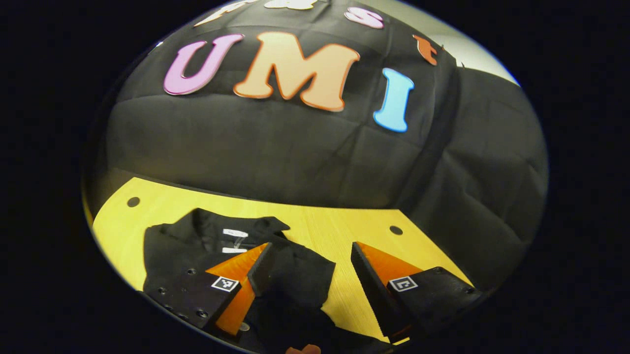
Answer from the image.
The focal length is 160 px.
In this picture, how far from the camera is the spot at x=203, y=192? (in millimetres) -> Roughly 433 mm from the viewpoint.
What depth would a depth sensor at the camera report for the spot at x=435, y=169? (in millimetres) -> Roughly 604 mm from the viewpoint.
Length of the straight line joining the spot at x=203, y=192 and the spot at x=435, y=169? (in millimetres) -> About 994 mm apart.
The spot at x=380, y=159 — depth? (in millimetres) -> Maybe 561 mm.
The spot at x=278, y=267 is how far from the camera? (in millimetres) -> Approximately 241 mm.
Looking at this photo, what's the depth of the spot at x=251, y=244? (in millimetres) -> That's 290 mm.
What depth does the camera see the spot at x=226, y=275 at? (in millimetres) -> 71 mm from the camera.
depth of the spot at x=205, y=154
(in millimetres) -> Maybe 407 mm.
